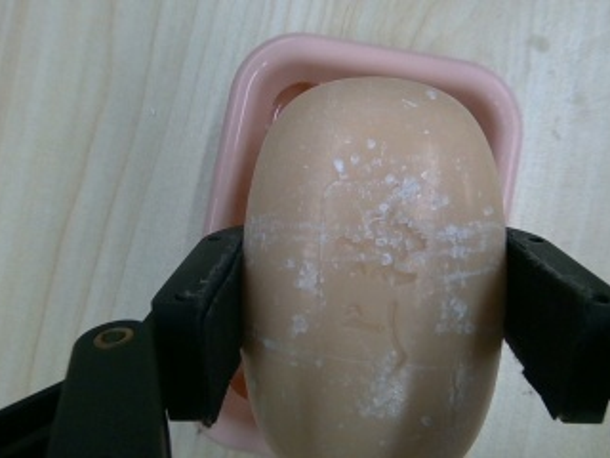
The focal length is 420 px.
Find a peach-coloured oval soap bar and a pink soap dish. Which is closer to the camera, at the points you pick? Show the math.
Peach-coloured oval soap bar: at (374, 228), depth: about 7.5 cm
Pink soap dish: at (298, 62), depth: about 12.3 cm
Compare the depths: 7.5 < 12.3
Answer: peach-coloured oval soap bar
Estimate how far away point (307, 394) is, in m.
0.075
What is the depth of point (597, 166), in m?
0.148
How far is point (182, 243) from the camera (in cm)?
15.2
